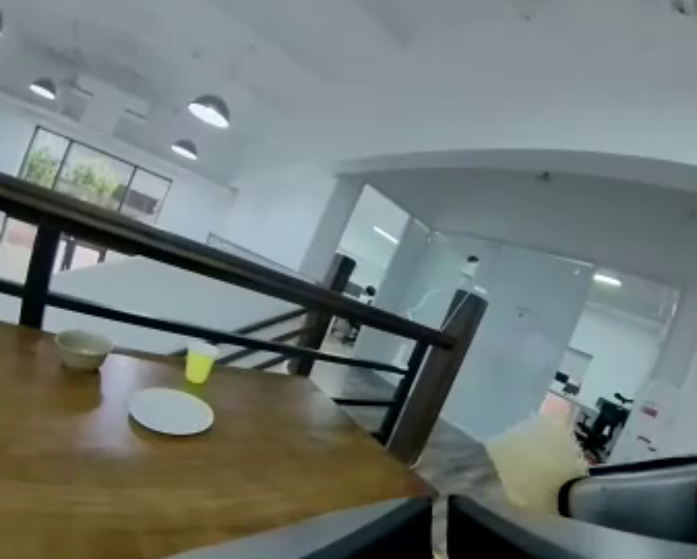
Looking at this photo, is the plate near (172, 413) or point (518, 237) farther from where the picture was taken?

Point (518, 237).

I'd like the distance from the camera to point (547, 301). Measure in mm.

3159mm.

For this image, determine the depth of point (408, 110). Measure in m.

2.840m.

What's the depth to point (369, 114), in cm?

335.4cm.

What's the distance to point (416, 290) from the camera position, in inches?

183.2in.

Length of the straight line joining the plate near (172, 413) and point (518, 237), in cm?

395.8cm.

